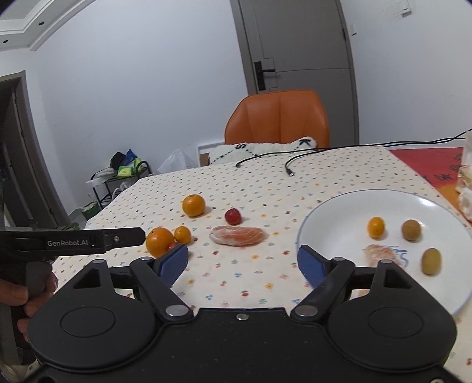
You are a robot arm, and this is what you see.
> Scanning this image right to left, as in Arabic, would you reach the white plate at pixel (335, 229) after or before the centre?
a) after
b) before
b
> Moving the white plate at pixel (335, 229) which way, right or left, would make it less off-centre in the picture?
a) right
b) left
b
